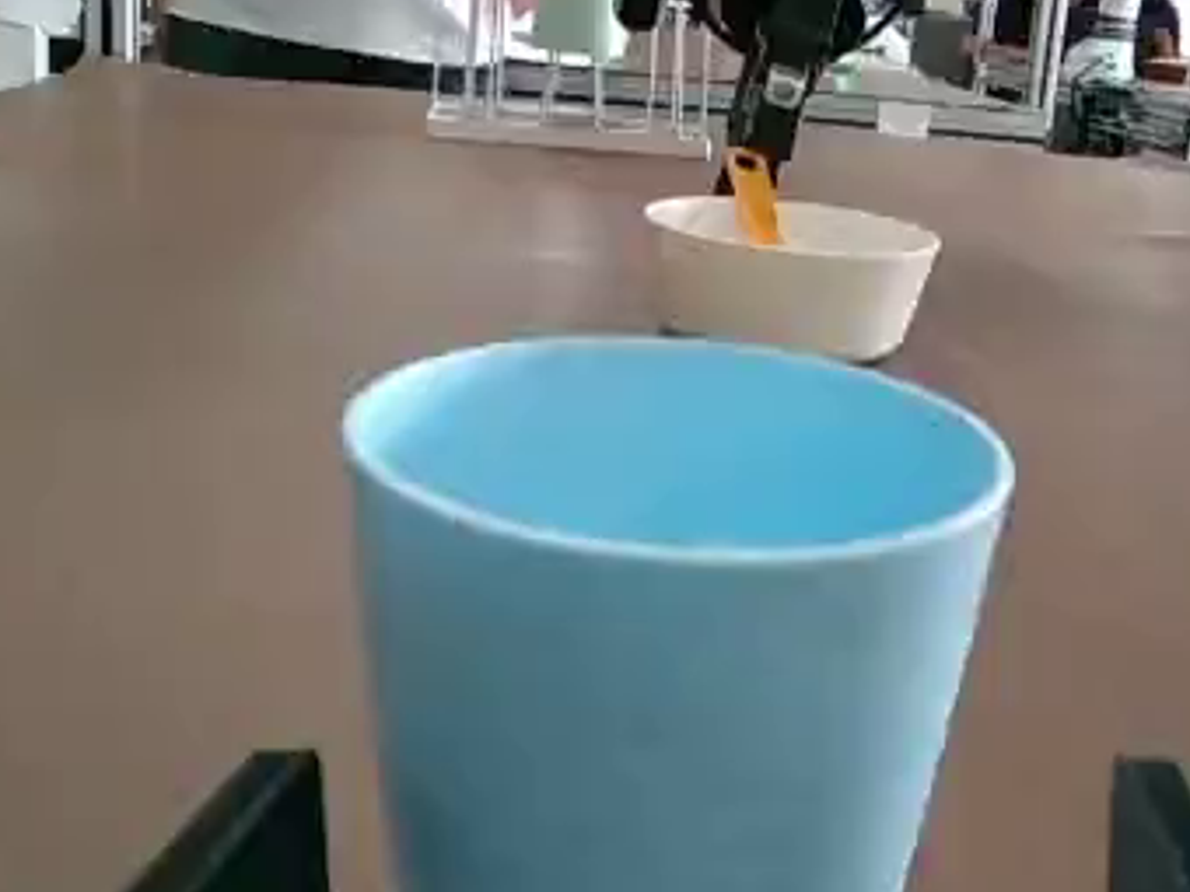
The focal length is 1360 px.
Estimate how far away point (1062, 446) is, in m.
0.453
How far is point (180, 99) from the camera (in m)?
1.118
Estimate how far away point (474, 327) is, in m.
0.518
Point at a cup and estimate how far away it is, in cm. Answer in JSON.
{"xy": [670, 739], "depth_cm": 13.1}
